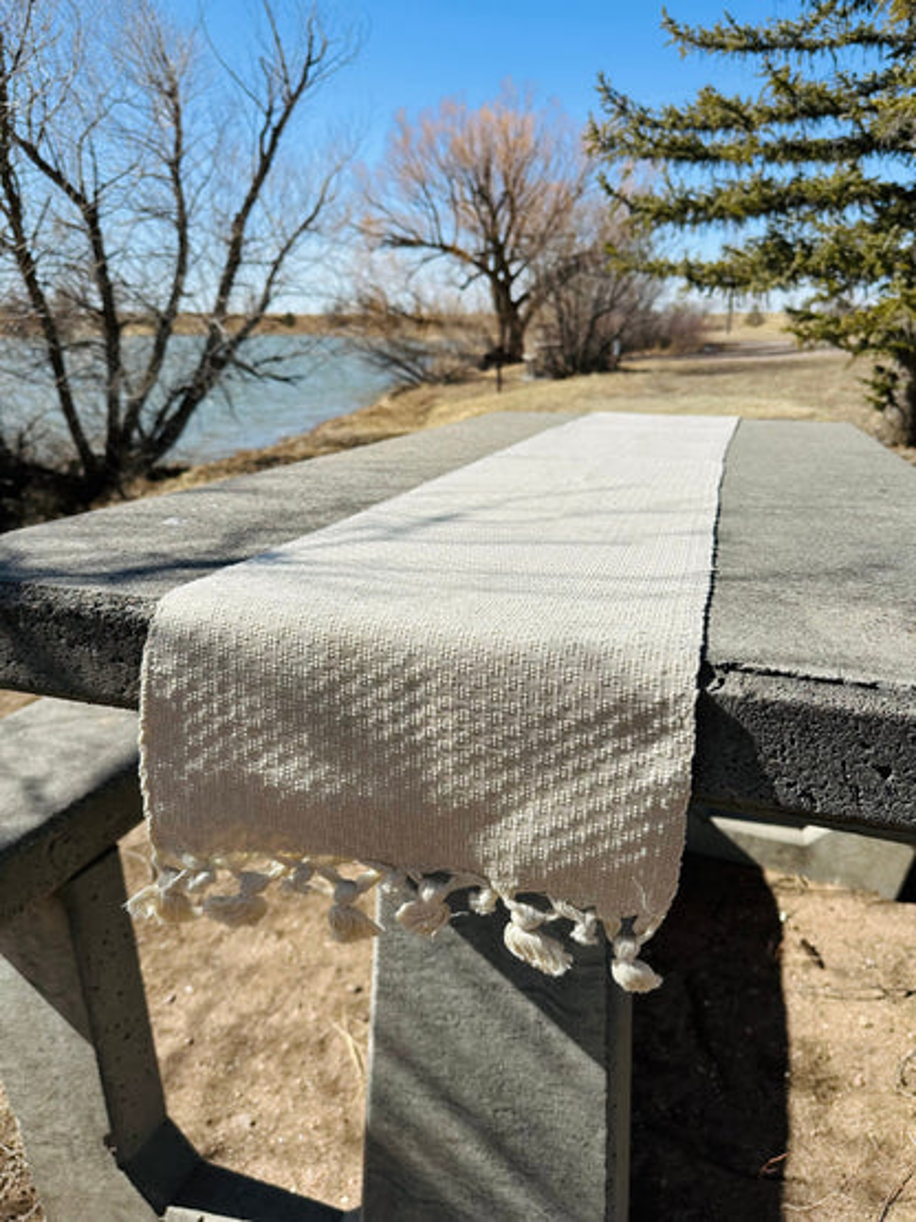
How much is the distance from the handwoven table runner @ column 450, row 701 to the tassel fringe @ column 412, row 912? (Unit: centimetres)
Best guess: 15.0 cm.
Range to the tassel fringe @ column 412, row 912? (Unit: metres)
That's 0.688 m.
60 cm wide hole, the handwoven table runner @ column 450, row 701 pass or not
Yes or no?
Yes
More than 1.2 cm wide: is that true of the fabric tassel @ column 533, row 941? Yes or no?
Yes
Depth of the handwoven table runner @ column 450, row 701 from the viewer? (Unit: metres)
0.637 m or so.
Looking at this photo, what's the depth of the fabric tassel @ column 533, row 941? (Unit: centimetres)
Its depth is about 65.3 cm.
